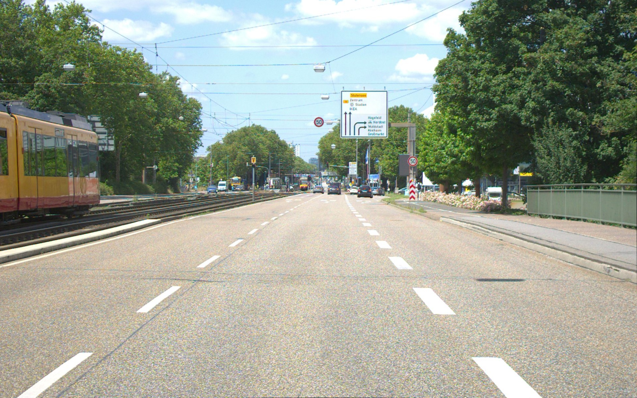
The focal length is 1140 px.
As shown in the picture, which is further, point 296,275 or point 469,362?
point 296,275

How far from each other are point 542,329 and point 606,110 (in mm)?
33189

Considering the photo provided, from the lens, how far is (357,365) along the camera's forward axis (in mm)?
9328

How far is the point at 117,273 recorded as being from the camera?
17358 mm

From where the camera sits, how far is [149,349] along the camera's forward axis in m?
10.1

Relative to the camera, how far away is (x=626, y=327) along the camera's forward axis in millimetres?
11668

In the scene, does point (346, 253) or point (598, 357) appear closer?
point (598, 357)

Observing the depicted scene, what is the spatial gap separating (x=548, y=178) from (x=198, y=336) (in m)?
36.7

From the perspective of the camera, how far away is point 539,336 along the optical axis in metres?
11.1

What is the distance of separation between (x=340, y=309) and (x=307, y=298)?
49.6 inches

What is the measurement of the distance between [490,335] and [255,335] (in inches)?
90.4

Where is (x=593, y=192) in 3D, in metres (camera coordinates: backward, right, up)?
(-35.59, 8.67, 0.09)

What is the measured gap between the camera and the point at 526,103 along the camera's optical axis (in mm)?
44832

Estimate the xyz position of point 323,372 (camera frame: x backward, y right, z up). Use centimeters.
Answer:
(-891, 6, -138)

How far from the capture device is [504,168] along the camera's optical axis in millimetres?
60138

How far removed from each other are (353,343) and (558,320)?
2.91 meters

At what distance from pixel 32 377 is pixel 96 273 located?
358 inches

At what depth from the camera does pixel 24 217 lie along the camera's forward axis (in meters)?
34.0

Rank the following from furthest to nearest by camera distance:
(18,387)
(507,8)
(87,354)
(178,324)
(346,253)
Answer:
(507,8)
(346,253)
(178,324)
(87,354)
(18,387)

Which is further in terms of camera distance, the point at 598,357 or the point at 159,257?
the point at 159,257

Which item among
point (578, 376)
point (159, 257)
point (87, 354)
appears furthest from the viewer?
point (159, 257)

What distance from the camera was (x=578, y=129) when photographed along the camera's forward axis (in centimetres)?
4292

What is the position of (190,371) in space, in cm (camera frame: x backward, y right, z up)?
(-908, -100, -140)
